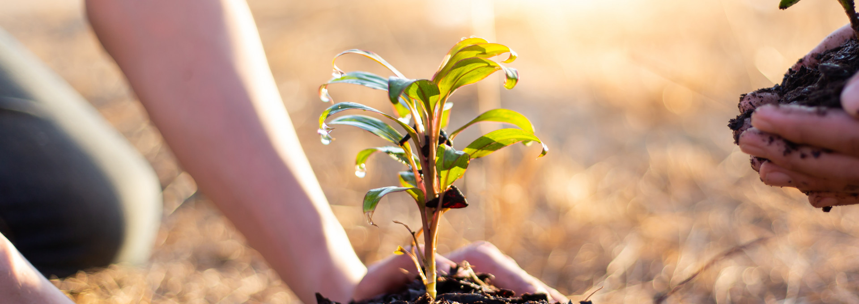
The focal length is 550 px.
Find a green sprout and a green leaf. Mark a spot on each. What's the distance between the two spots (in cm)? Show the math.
Green sprout: pixel (429, 135), depth ≈ 44.3 cm
Green leaf: pixel (355, 107), depth ≈ 43.0 cm
Offset in the image plane ≈ 6.2 cm
Depth offset = 44.3 − 43.0 = 1.3 cm
Total distance = √(offset in the image plane² + depth offset²) = √(6.2² + 1.3²) = 6.3 cm
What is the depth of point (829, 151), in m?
0.38
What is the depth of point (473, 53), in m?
0.42
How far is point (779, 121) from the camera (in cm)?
37.2
